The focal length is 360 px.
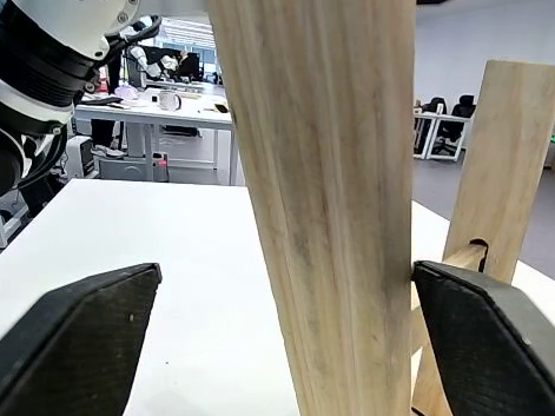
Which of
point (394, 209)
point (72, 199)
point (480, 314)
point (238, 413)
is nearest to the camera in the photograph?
point (480, 314)

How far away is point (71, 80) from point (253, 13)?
0.716 ft

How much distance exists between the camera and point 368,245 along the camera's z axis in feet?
0.287

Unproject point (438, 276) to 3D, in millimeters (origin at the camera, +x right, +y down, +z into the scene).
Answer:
(39, 17, 85)

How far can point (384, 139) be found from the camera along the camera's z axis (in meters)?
0.081

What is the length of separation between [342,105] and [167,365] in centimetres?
26.7

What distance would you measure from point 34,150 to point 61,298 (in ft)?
0.783

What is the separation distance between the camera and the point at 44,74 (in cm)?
23.5

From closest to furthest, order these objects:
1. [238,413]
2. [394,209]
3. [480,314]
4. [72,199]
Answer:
1. [480,314]
2. [394,209]
3. [238,413]
4. [72,199]

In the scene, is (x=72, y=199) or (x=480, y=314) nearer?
(x=480, y=314)

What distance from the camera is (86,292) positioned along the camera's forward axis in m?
0.069

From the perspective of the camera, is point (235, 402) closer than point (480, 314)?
No

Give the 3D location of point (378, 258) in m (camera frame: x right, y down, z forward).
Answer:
(0.025, 0.013, 0.089)

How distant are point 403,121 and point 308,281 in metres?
0.046

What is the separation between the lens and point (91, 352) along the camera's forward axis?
0.215 ft

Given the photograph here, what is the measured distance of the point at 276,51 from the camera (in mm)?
78

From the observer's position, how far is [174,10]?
22.5cm

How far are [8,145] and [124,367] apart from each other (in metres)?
0.221

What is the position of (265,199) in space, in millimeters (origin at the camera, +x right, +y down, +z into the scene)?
(-3, -2, 93)

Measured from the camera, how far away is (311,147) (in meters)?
0.082

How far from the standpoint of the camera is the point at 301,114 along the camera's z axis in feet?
0.264

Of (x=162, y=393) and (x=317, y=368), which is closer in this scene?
(x=317, y=368)
